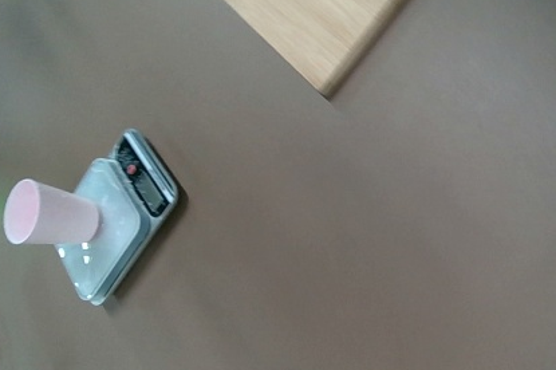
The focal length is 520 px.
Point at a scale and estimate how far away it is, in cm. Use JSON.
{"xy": [131, 185], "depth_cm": 65.9}
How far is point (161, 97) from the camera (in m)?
0.688
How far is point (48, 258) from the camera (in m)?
0.776
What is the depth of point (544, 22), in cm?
43.7
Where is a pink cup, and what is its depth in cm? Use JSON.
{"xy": [44, 215], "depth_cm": 58.9}
